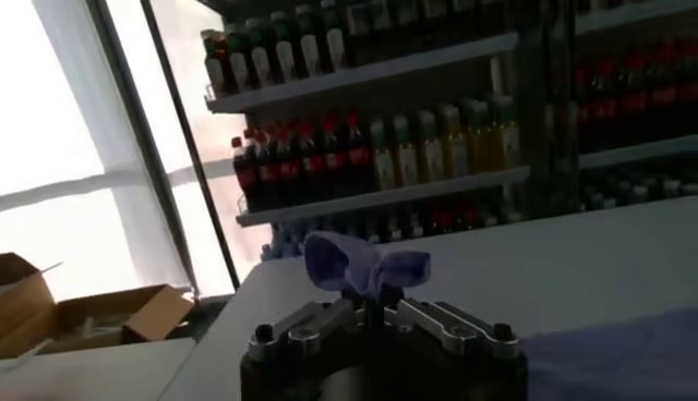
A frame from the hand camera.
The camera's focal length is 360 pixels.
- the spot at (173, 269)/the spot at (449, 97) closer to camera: spot at (449, 97)
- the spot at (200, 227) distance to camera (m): 1.94
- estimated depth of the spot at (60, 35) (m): 1.67
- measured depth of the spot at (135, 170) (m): 1.86
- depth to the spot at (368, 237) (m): 1.18
